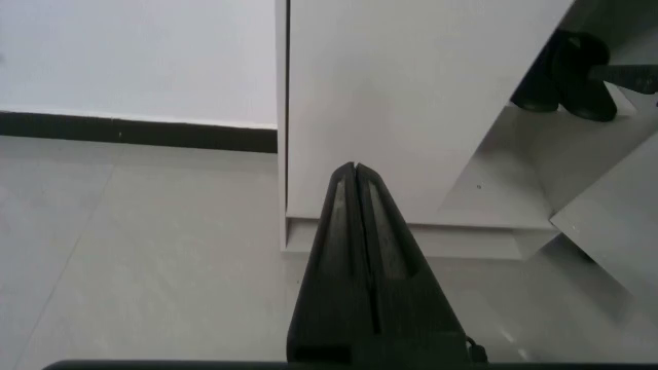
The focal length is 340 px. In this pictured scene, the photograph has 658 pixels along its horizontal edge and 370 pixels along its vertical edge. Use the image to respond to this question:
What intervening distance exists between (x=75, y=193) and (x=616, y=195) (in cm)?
76.0

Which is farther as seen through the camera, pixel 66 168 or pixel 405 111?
pixel 66 168

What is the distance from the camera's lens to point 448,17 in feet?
0.780

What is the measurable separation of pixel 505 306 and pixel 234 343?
0.414 meters

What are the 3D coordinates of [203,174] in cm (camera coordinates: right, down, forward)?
(-21.4, -2.7, 58.9)

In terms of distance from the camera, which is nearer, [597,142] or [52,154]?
[597,142]

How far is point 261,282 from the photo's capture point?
502 millimetres

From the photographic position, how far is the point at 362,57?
26.0 cm

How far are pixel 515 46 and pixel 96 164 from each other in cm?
63.5

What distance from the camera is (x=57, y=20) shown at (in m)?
0.451

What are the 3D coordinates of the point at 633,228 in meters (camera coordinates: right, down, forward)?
(0.346, 0.044, 0.368)

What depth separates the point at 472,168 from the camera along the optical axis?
50.7 cm

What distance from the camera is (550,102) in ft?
1.111

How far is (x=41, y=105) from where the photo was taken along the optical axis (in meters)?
0.551

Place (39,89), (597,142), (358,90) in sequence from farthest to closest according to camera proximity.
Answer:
(39,89)
(597,142)
(358,90)

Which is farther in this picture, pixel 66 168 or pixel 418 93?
pixel 66 168

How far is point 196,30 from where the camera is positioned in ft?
1.506

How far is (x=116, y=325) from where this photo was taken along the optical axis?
0.448 m

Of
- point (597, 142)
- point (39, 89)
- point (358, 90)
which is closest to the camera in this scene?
point (358, 90)

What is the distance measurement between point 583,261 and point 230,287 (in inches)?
23.68

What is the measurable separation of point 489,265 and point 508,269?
32 mm

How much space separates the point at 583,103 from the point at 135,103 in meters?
0.614

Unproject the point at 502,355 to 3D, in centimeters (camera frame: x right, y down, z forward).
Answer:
(26.0, 24.3, 48.6)
